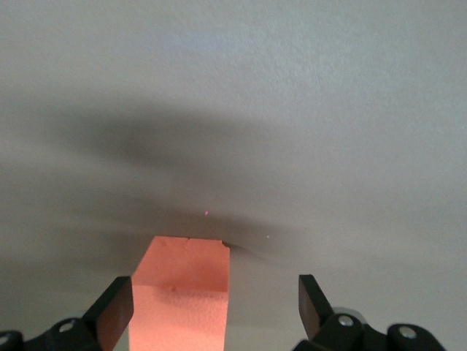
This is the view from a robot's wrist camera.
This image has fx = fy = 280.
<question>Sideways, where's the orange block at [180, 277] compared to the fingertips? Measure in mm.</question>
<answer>22 to the left</answer>
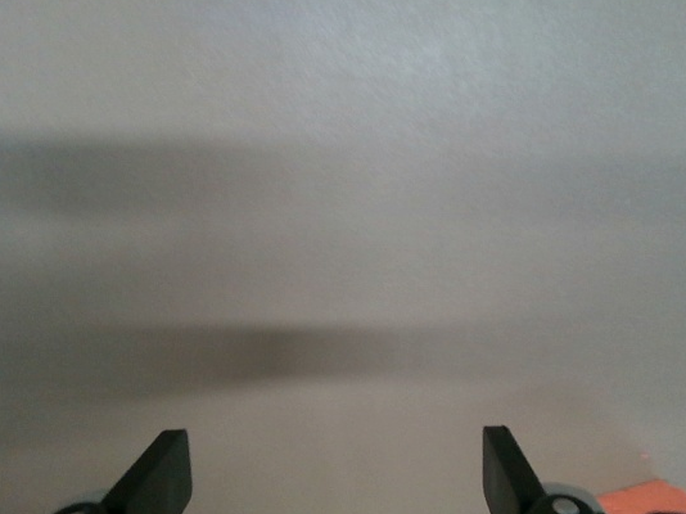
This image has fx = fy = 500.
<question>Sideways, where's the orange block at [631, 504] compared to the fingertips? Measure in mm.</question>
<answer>171 to the right</answer>
